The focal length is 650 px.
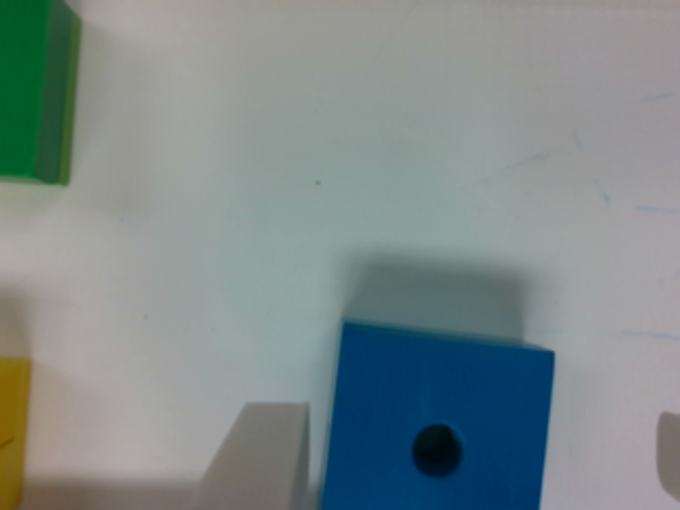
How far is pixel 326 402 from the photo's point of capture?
23.3 cm

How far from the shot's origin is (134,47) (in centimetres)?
23.1

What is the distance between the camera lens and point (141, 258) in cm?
23.0

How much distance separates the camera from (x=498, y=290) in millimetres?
237

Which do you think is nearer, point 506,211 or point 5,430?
point 5,430

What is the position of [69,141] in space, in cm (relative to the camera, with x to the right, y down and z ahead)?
(-9.4, -3.9, 22.6)

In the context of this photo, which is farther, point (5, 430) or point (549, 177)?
point (549, 177)

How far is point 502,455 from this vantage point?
206 millimetres

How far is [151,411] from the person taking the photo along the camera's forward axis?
229 millimetres

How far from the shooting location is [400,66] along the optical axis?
9.29 inches

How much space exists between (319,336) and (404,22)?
11.7 centimetres

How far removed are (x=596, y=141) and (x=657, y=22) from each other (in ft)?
0.164

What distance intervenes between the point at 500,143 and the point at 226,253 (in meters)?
0.107

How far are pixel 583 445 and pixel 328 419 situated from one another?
94mm

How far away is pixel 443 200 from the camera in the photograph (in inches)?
9.30

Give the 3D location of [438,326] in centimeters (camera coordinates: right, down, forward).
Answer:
(3.5, 2.6, 23.5)

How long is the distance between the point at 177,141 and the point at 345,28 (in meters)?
0.072

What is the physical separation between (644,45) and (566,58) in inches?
1.18

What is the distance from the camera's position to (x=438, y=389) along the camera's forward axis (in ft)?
0.673

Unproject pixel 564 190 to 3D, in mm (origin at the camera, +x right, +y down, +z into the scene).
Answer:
(81, -23, 239)

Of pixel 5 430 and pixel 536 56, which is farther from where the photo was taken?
pixel 536 56
